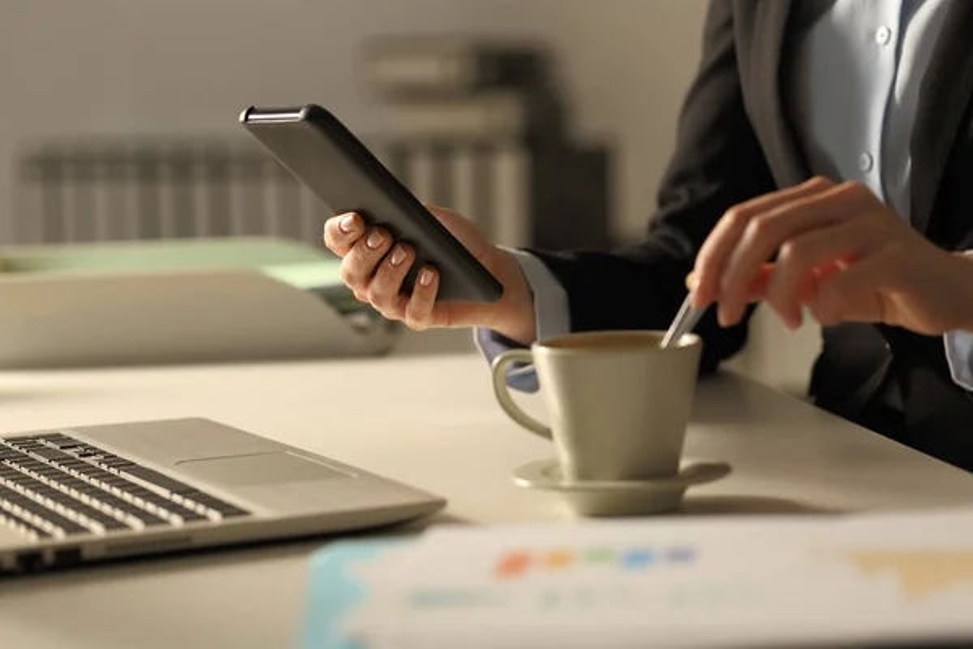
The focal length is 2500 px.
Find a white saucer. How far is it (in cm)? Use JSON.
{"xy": [620, 490], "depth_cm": 158.2}
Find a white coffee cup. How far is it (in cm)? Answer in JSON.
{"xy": [610, 401], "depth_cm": 160.1}
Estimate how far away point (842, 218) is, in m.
1.606
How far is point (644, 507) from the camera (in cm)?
159.6
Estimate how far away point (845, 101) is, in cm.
216.6
